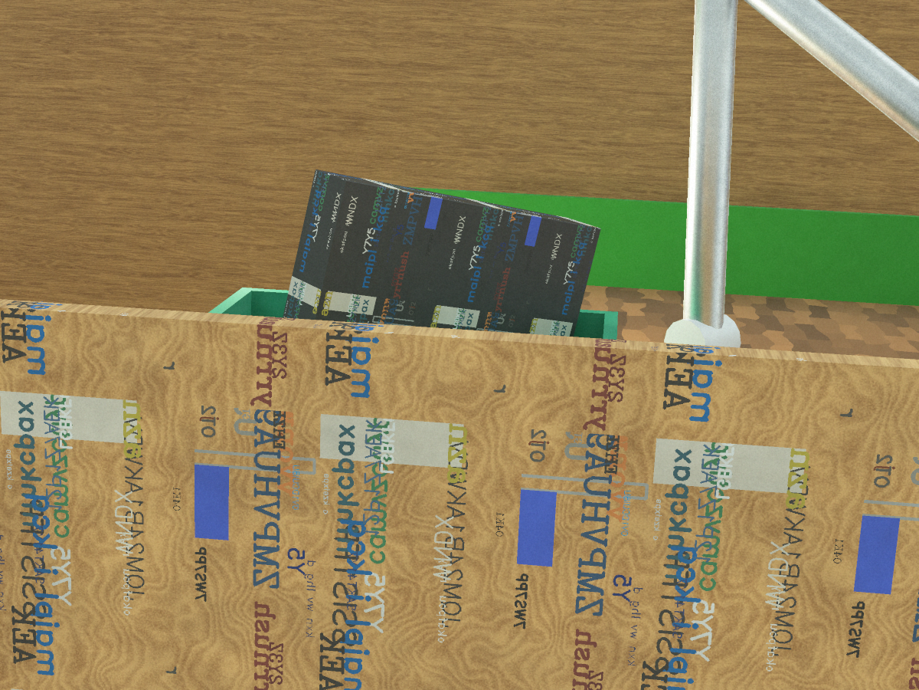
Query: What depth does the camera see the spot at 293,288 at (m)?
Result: It's about 1.28 meters away.
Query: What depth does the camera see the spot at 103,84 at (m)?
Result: It's about 4.51 meters away.
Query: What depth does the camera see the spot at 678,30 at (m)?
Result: It's about 4.20 meters away.
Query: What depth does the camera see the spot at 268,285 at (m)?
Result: It's about 4.58 meters away.
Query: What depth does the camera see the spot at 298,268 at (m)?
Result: It's about 1.27 meters away.
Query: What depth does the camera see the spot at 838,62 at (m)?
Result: It's about 1.38 meters away.
